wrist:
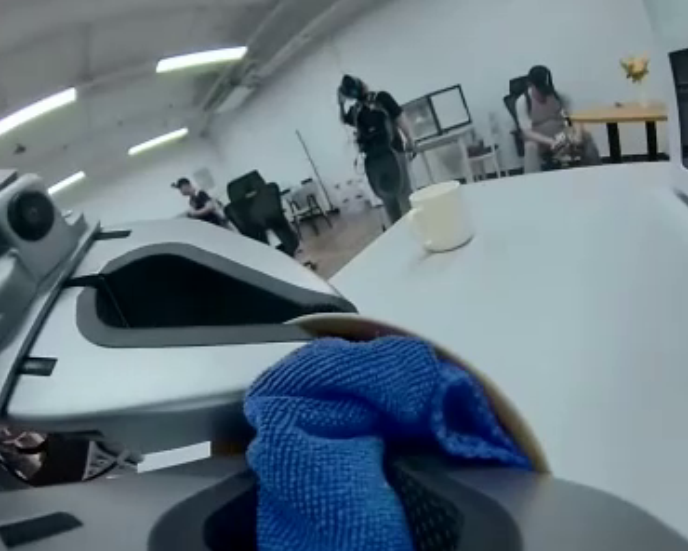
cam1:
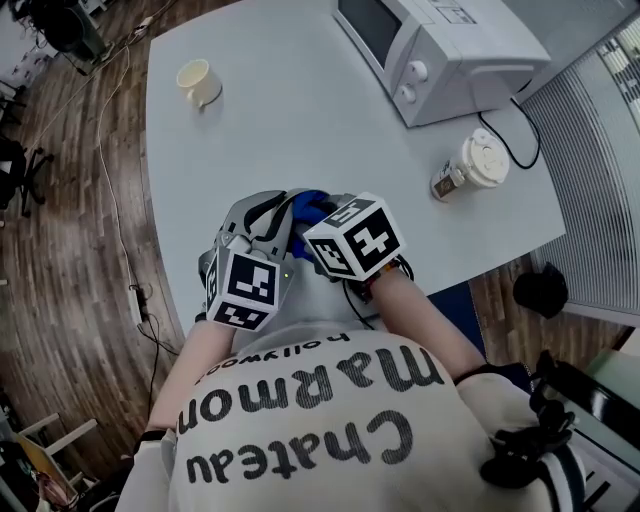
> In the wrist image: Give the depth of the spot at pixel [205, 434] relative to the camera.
0.2 ft
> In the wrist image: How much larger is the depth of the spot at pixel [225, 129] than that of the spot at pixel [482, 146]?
9.1 ft
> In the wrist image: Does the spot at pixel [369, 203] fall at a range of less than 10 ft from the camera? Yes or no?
No
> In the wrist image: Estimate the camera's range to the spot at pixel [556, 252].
1.0 ft
